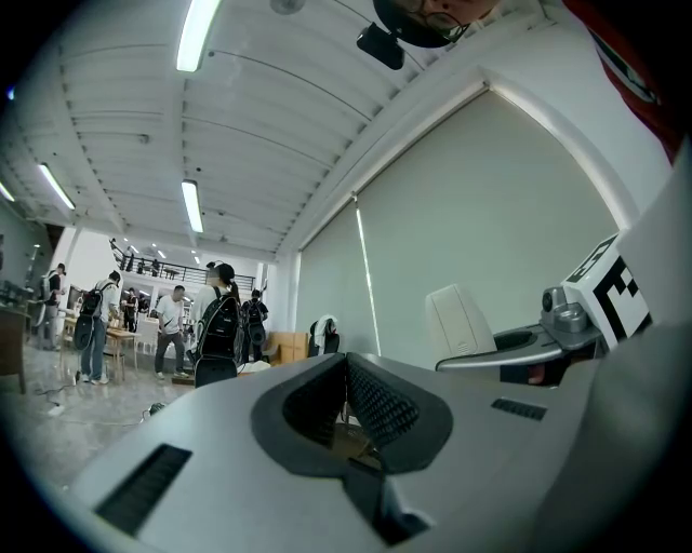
**Question:** What's the camera depth reading for point (242, 216) in metres?
**Answer:** 2.70 metres

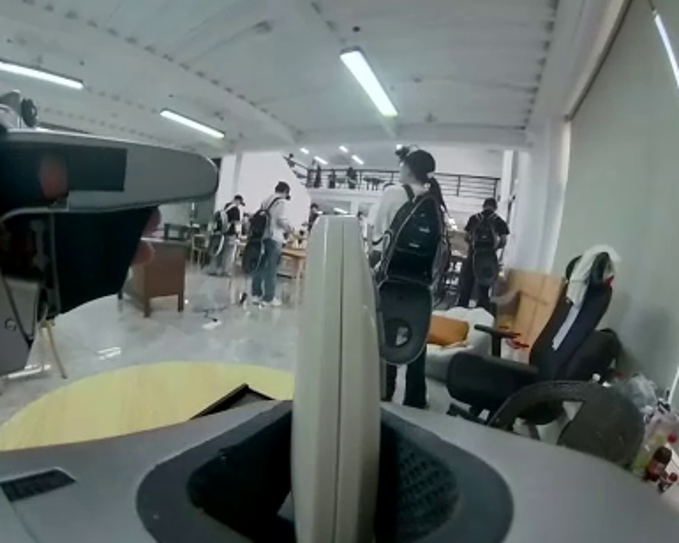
**Question:** What's the camera depth reading for point (542, 258) in metres?
**Answer:** 2.39 metres

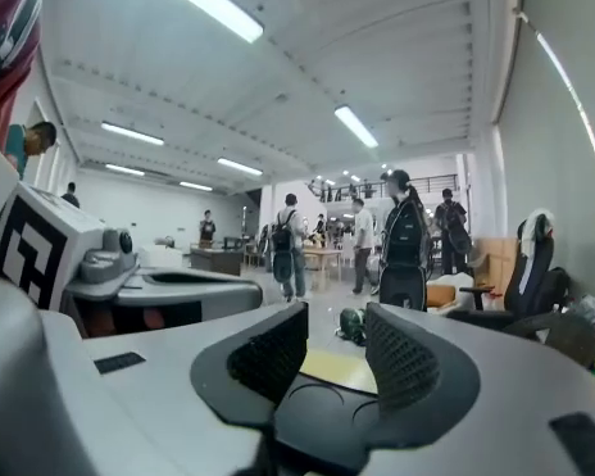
**Question:** What's the camera depth reading for point (182, 60) in metres?
**Answer:** 1.82 metres

